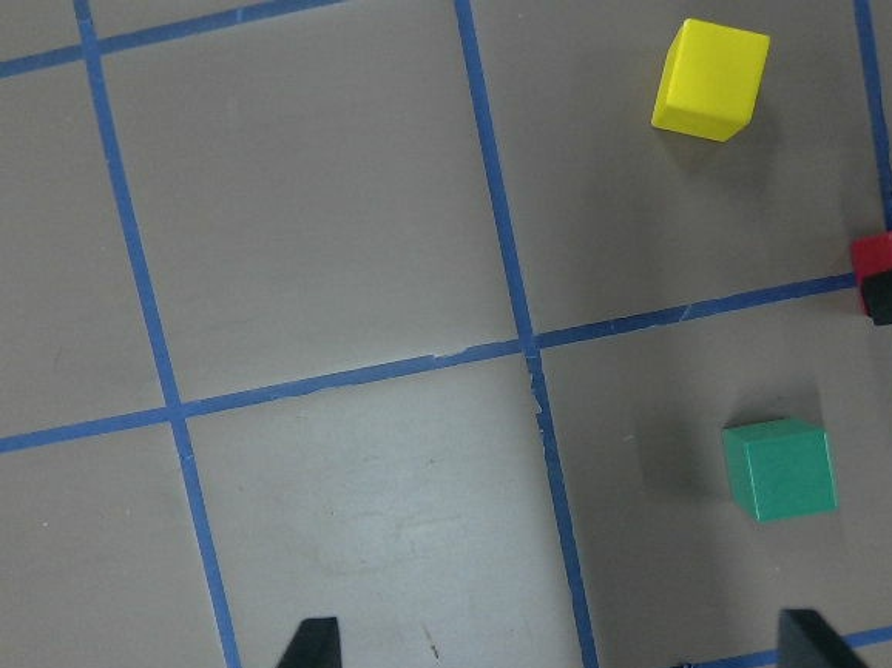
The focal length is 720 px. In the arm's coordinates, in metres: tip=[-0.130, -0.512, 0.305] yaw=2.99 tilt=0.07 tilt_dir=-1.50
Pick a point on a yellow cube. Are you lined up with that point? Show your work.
Yellow cube: at (715, 62)
Where the gripper would land: (528, 438)
Gap right in the image: about 0.108 m
Gap up in the image: about 0.217 m
Image right, in the arm's axes = (cos(yaw), sin(yaw)) = (cos(2.99), sin(2.99)) = (-0.989, 0.151)
Image up, in the arm's axes = (-sin(yaw), cos(yaw)) = (-0.151, -0.989)
Move = gap right * image right + gap up * image up = 0.108 * (-0.989, 0.151) + 0.217 * (-0.151, -0.989) = (-0.140, -0.198) m
New position = tip + move = (-0.130, -0.512) + (-0.140, -0.198) = (-0.270, -0.710) m
Distance to move = sqrt((-0.140)^2 + (-0.198)^2) = 0.242 m
Lined up (within 0.02 m)? 0.242 >= 0.02, so no
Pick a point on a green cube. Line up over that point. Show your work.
Green cube: at (780, 471)
Where the gripper would land: (528, 438)
Gap right in the image: about 0.147 m
Gap up in the image: about -0.016 m
Image right, in the arm's axes = (cos(yaw), sin(yaw)) = (cos(2.99), sin(2.99)) = (-0.989, 0.151)
Image up, in the arm's axes = (-sin(yaw), cos(yaw)) = (-0.151, -0.989)
Move = gap right * image right + gap up * image up = 0.147 * (-0.989, 0.151) + (-0.016) * (-0.151, -0.989) = (-0.143, 0.038) m
New position = tip + move = (-0.130, -0.512) + (-0.143, 0.038) = (-0.273, -0.474) m
Distance to move = sqrt((-0.143)^2 + 0.038^2) = 0.148 m
Already lined up (within 0.02 m)? 0.148 >= 0.02, so no
